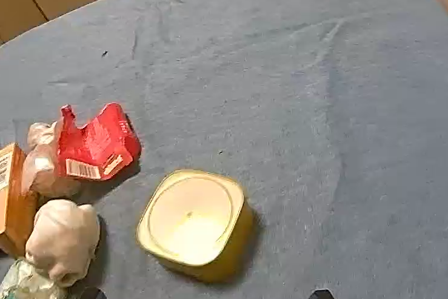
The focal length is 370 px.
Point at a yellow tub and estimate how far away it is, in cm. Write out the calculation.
Pixel: (195, 225)
Opposite edges: (178, 272), (217, 173)
Span in the image = sqrt((217 - 178)**2 + (272 - 173)**2) = 106 px
True span ~ 7.0 cm
Distance = focal length * true span / span in the image = 370 * 7.0 / 106 = 24.4 cm
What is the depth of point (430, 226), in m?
0.214
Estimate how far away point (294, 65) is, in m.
0.326
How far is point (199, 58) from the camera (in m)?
0.374
